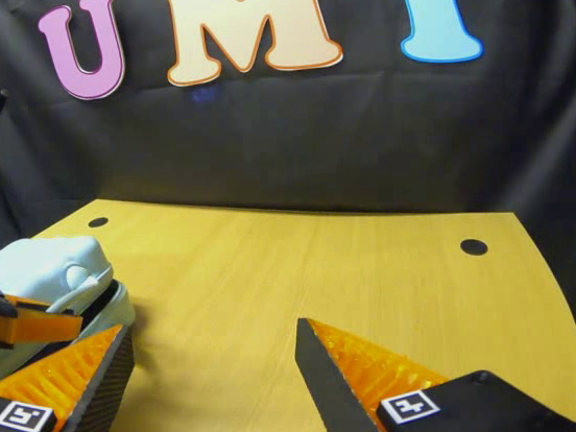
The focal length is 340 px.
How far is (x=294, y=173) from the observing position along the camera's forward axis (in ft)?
2.270

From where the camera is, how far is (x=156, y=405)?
304mm

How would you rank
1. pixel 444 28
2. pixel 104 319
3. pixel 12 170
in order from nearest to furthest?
pixel 104 319
pixel 444 28
pixel 12 170

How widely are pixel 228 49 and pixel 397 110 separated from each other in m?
0.360

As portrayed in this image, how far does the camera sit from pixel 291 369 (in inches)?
14.22

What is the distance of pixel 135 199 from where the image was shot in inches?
30.87

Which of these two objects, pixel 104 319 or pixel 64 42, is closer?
pixel 104 319

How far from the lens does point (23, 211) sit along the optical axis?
34.05 inches

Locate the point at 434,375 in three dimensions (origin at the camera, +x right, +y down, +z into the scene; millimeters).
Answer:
(56, 64, 100)

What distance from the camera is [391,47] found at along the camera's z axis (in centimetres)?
56.0

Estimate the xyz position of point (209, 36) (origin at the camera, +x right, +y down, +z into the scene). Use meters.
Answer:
(-0.141, -0.409, 0.575)

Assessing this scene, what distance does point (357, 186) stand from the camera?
687 millimetres

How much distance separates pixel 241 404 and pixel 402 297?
273 mm

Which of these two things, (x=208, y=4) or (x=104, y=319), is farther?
(x=208, y=4)

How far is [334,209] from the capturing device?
28.17 inches

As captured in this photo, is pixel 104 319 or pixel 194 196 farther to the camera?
pixel 194 196

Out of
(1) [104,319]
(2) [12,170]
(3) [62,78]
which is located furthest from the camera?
(2) [12,170]

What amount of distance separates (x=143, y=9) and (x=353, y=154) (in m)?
0.570

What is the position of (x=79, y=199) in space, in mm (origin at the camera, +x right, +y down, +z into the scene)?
(-579, -43, 817)

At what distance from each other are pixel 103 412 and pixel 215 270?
0.455m

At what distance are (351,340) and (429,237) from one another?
1.716 ft

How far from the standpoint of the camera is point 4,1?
0.520 meters

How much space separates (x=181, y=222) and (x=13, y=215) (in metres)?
0.727
